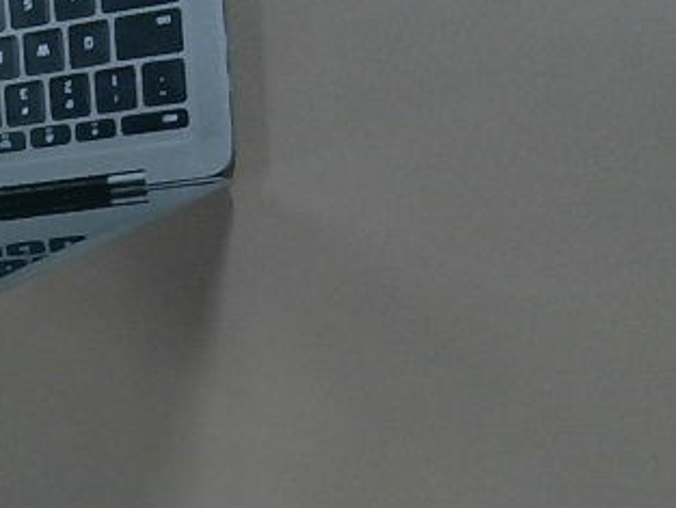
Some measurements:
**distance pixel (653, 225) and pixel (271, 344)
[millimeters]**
133 millimeters

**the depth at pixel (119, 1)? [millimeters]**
370 millimeters

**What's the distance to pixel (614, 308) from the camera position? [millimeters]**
339 millimeters

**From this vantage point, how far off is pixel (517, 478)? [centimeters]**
34.2 centimeters

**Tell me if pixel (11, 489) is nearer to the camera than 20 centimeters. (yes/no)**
No

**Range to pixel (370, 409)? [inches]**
13.9 inches

